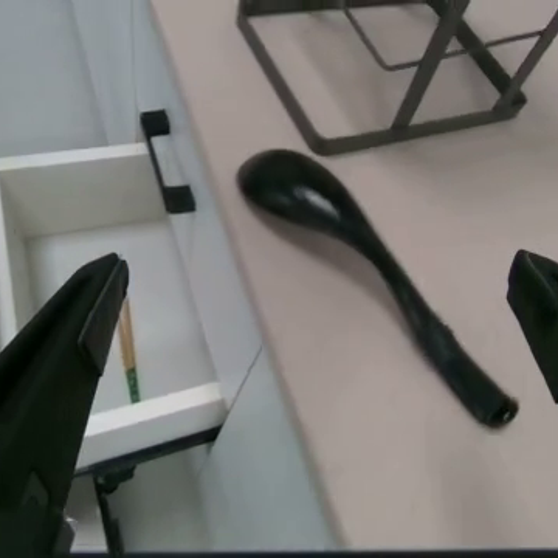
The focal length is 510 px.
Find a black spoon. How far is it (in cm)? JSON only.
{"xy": [289, 185], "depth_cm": 23.0}
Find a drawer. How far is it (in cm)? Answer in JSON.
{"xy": [61, 208], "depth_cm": 63.2}
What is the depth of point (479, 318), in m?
0.221
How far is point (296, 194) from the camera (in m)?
0.228
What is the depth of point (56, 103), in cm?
116.3
